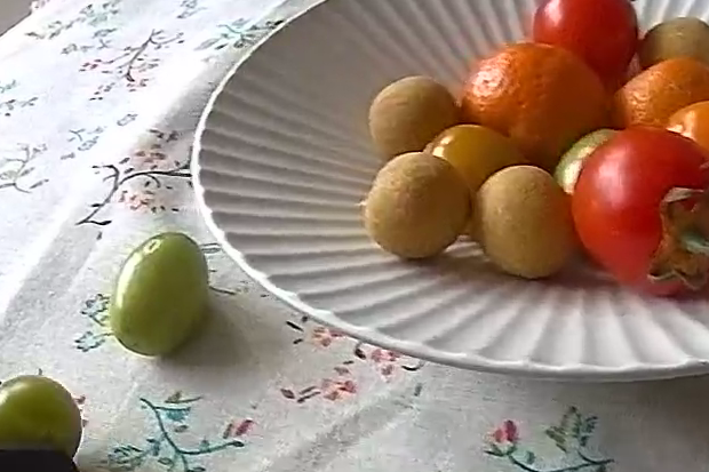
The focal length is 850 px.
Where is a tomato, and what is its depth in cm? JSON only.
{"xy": [654, 209], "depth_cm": 17.2}
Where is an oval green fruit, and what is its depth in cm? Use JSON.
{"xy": [159, 297], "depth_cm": 21.3}
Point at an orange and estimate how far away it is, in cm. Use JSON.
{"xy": [540, 96], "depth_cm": 22.2}
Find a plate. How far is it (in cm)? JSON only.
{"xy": [286, 162], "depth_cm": 22.7}
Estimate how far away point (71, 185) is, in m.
0.283
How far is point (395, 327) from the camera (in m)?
0.167
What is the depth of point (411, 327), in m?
0.169
